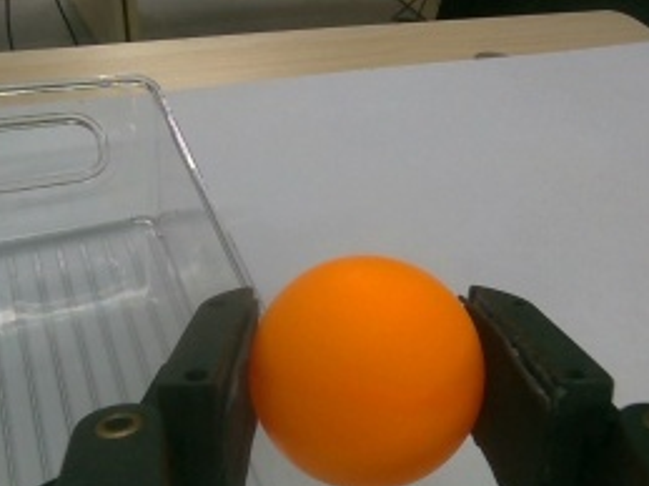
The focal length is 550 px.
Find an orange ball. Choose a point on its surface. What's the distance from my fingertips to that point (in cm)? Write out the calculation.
Where the fingertips would meet: at (354, 334), depth ≈ 11.4 cm
Orange ball: at (364, 359), depth ≈ 6.8 cm
Ahead = object depth − fingertip depth = 6.8 − 11.4 = -4.6 cm
Right of the fingertips ≈ -0.3 cm
Down from the fingertips ≈ 0.0 cm
Distance = √(ahead² + right² + down²) = √((-4.6)² + (-0.3)² + 0.0²) = 4.6 cm
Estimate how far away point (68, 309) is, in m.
0.225
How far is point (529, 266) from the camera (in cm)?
28.7
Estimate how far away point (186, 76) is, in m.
0.383
